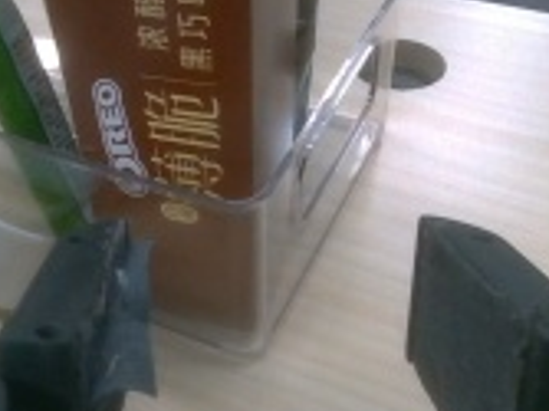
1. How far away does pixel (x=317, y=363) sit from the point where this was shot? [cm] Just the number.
25.3
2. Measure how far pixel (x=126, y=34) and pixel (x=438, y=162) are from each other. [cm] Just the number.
19.3
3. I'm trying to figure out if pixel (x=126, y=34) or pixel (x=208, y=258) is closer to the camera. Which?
pixel (x=126, y=34)
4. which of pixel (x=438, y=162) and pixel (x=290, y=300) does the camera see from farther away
pixel (x=438, y=162)
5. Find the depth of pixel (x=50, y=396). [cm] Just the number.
6.9
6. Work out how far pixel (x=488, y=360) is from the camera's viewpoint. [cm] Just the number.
8.2
